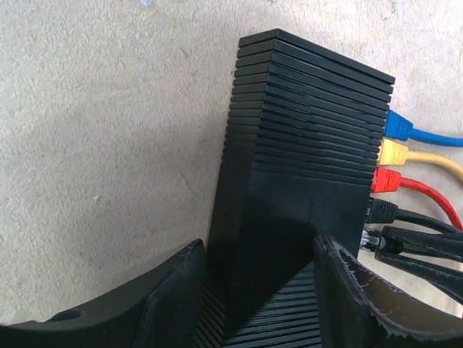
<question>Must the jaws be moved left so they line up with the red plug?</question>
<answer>No</answer>
